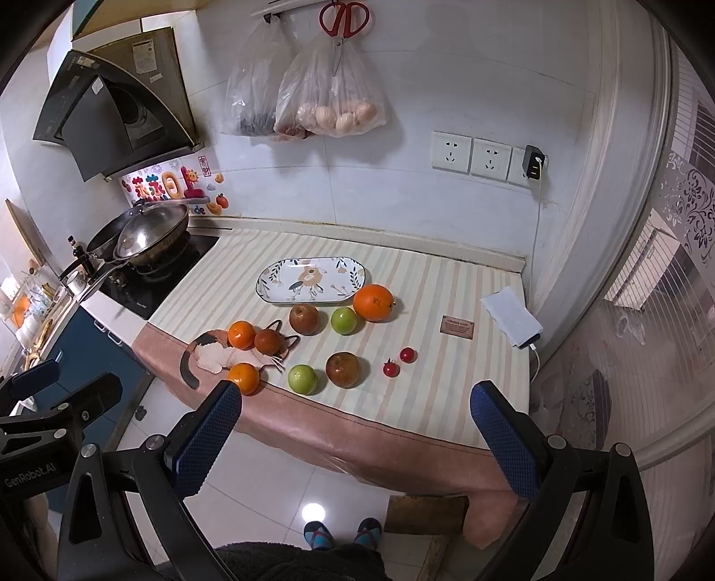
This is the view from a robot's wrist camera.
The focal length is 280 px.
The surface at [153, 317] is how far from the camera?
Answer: 66.7 centimeters, roughly.
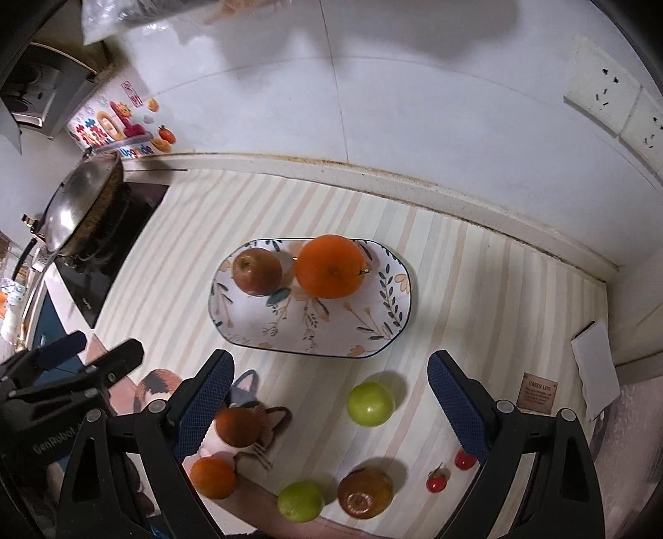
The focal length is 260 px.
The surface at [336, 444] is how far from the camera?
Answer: 27.0 centimeters, roughly.
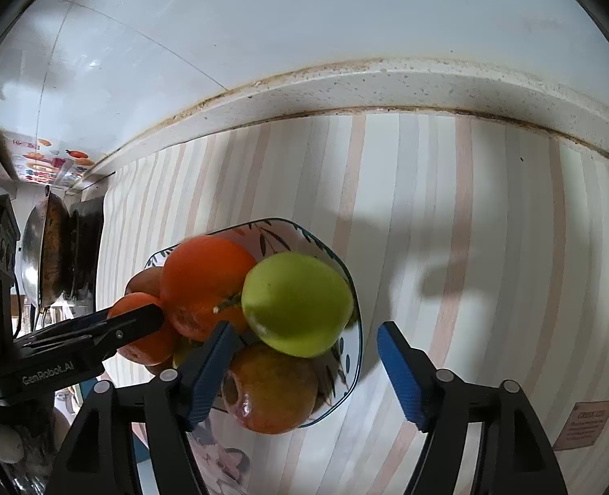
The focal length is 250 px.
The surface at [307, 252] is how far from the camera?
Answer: 16.4 centimeters, roughly.
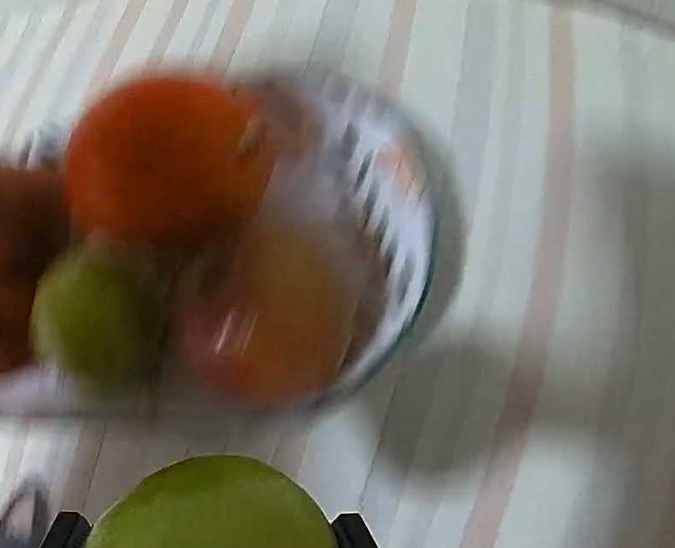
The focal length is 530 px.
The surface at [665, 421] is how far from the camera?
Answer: 18.8 centimeters, roughly.
